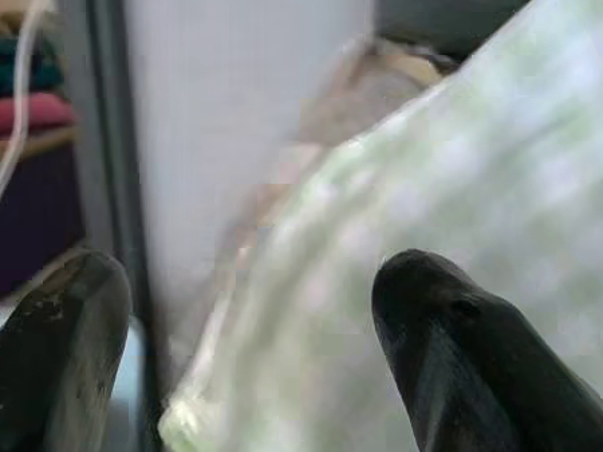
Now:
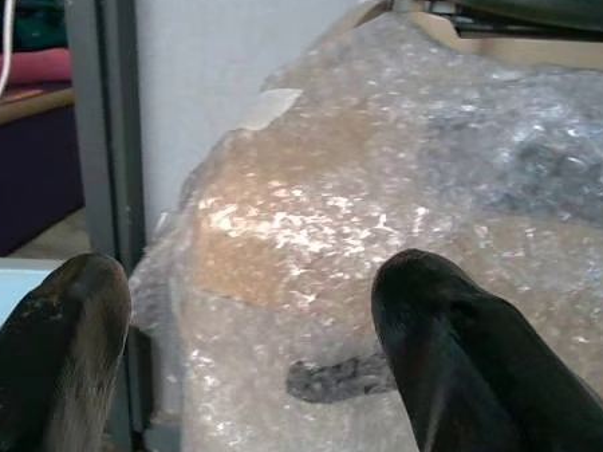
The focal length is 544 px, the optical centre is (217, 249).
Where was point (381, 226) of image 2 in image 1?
hidden
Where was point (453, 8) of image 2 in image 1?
[432, 49]
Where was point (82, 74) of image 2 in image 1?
[80, 122]
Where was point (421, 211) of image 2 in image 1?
hidden
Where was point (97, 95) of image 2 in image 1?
[95, 142]
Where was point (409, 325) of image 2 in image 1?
on the gripper
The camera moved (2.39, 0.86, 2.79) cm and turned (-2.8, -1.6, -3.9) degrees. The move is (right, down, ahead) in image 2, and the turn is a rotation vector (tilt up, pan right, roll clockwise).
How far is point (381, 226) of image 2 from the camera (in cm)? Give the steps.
In image 1: hidden, so can't triangulate
Depth by eye ≈ 16.9 cm
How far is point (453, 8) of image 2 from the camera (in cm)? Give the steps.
In image 1: (432, 49)
Lens distortion: small
Corrected for the turn = (432, 49) rotated by (2.8, 1.6, 3.9) degrees = (469, 32)
Parallax in y = 32 - 8 = 24 px
Pixels from centre = 32 - 249 = -217 px
Depth = (focal length · move down - pixels from centre · move ahead) / parallax = (544 · 0.86 - (-217) · 2.79) / 24 = (467.84 - (-605.43)) / 24 = 1073.27 / 24 = 44.7 cm
